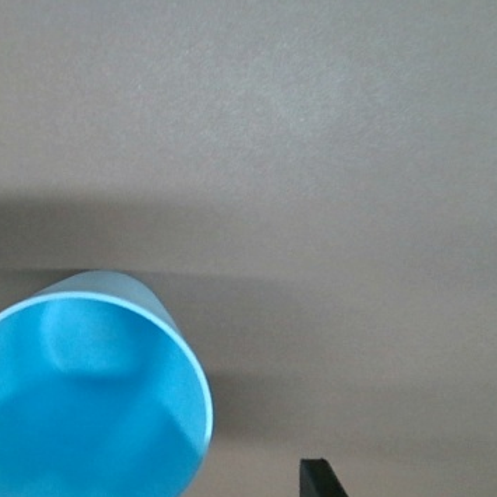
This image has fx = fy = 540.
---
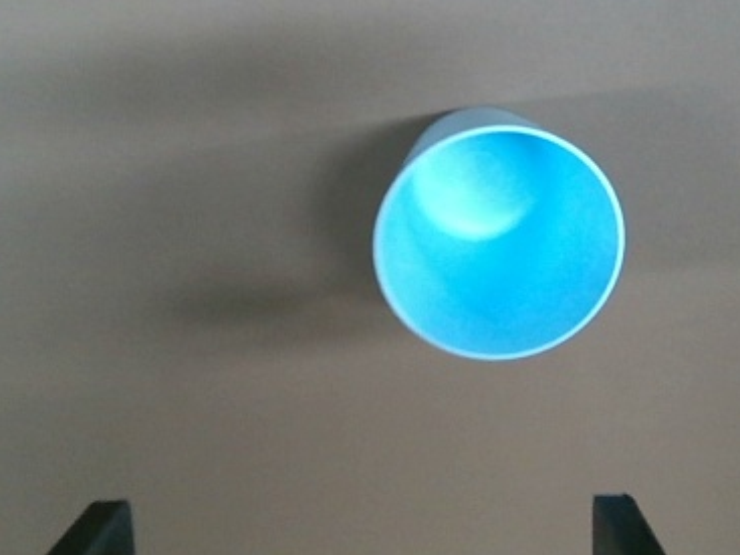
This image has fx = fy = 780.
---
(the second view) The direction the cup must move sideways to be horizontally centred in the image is left.
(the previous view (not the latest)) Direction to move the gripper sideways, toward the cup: left.
